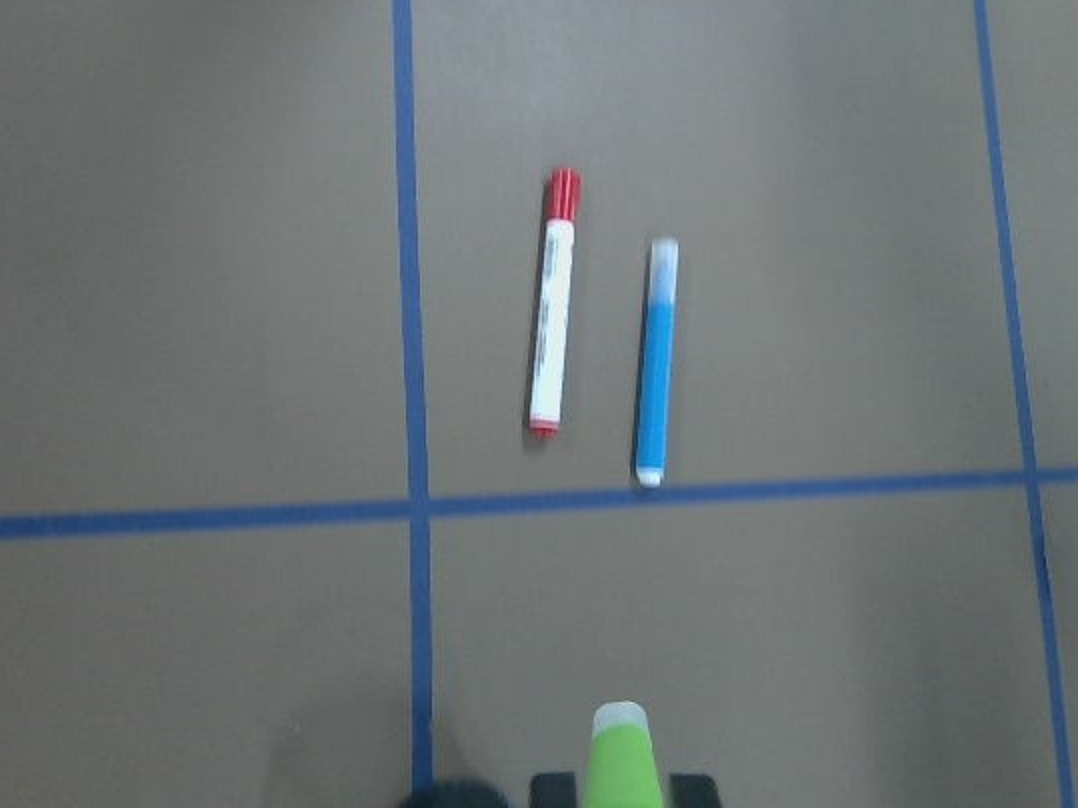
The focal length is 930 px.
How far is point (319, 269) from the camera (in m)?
0.473
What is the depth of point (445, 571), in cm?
46.6
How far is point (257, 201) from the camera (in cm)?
46.9
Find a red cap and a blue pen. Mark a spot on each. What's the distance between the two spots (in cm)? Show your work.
Red cap: pixel (565, 187), depth ≈ 51.4 cm
Blue pen: pixel (663, 283), depth ≈ 52.3 cm
Difference in the image plane ≈ 7.6 cm
Depth difference = 52.3 - 51.4 = 0.9 cm
Total distance = √(difference in the image plane² + depth difference²) = √(7.6² + 0.9²) = 7.7 cm
